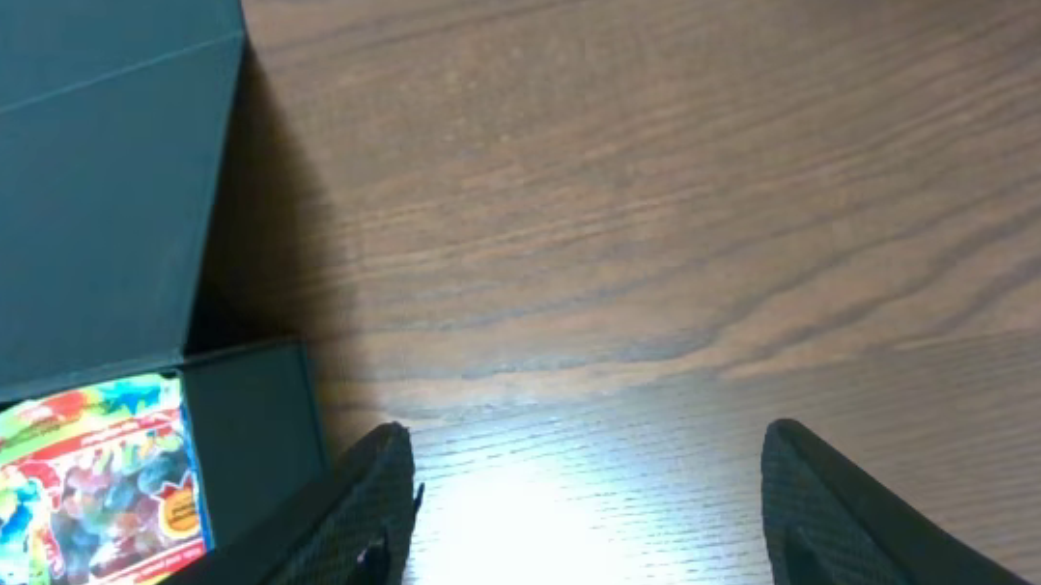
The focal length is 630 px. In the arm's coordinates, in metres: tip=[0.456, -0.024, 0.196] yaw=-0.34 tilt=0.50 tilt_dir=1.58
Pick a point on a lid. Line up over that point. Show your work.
Lid: at (107, 37)
Where the gripper would land: (659, 329)
Gap right in the image: about -0.309 m
Gap up in the image: about 0.158 m
Image right, in the arm's axes = (cos(yaw), sin(yaw)) = (cos(-0.34), sin(-0.34)) = (0.943, -0.333)
Image up, in the arm's axes = (-sin(yaw), cos(yaw)) = (0.333, 0.943)
Move = gap right * image right + gap up * image up = -0.309 * (0.943, -0.333) + 0.158 * (0.333, 0.943) = (-0.239, 0.252) m
New position = tip + move = (0.456, -0.024) + (-0.239, 0.252) = (0.217, 0.228) m
Length of the move = sqrt((-0.239)^2 + 0.252^2) = 0.347 m
Lined up to begin with (within 0.02 m)? 0.347 >= 0.02, so no
